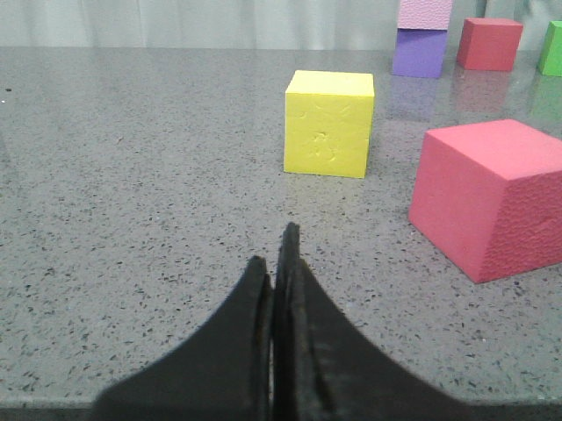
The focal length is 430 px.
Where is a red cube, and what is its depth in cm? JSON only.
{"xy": [492, 197], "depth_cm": 19.8}
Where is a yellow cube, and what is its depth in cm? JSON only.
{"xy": [329, 121], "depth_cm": 29.7}
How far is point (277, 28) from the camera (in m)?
0.706
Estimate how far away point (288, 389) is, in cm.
8.4
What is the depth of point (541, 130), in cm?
40.1
